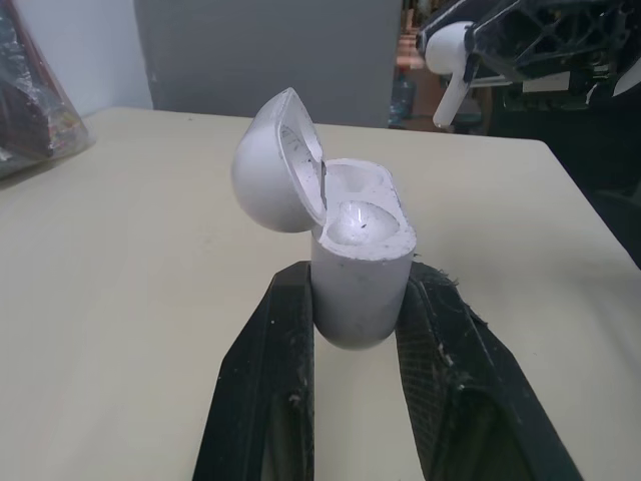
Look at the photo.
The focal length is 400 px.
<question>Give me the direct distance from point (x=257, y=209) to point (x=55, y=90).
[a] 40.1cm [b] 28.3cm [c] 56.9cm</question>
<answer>c</answer>
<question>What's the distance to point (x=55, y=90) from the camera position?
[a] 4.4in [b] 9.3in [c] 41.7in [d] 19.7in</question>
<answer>d</answer>
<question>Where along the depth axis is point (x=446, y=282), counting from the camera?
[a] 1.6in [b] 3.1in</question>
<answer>b</answer>
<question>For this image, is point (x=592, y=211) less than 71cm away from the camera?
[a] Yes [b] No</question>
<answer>a</answer>
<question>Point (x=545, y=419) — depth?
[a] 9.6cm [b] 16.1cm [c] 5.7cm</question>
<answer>c</answer>
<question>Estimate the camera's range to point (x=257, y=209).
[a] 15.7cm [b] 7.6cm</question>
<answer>b</answer>
